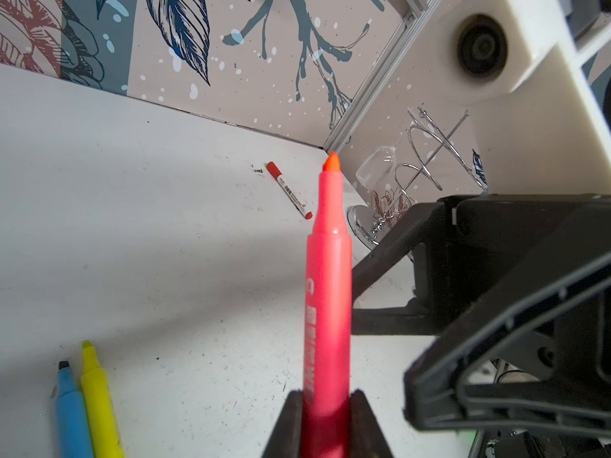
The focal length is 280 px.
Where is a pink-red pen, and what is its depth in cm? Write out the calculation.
Pixel: (326, 280)
Edge pixels: (304, 324), (351, 325)
Apparent size = sqrt((351 - 304)^2 + (325 - 324)^2) = 47 px
Real size ≈ 1.5 cm
Depth = focal length * real size / apparent size = 280 * 1.5 / 47 = 8.9 cm
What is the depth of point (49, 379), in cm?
20.3
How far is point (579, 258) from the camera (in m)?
0.073
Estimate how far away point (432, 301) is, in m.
0.142
